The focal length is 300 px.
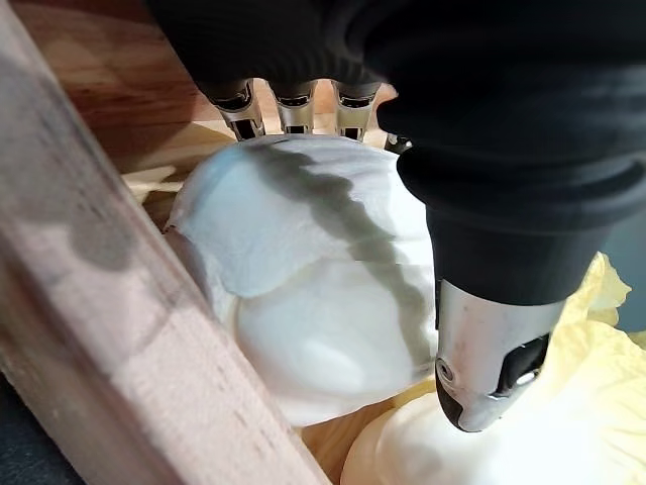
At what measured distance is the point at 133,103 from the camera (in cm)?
14.7

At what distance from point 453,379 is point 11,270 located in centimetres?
10.7

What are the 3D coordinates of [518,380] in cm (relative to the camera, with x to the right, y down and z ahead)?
(4.9, 3.4, 8.1)

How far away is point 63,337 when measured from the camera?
0.062 meters

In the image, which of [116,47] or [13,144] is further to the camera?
[116,47]

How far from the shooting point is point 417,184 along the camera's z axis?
64 mm

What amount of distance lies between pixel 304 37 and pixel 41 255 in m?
0.071

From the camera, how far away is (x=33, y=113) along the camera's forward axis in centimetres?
6.7

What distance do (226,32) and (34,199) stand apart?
0.055 m

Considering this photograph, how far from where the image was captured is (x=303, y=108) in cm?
14.3

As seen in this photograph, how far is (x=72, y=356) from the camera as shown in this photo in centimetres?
6.3

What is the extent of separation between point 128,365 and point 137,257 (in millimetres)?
24

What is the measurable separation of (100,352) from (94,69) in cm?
12.7

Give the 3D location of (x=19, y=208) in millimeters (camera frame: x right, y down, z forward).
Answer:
(-62, -9, 60)

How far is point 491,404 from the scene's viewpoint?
8.6 centimetres

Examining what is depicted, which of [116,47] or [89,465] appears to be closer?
[89,465]

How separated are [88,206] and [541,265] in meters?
0.098

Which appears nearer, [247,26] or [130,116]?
[247,26]

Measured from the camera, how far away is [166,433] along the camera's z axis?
0.226ft

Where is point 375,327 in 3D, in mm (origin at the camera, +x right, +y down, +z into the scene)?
(15, 25, 100)

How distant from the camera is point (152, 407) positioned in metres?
0.068
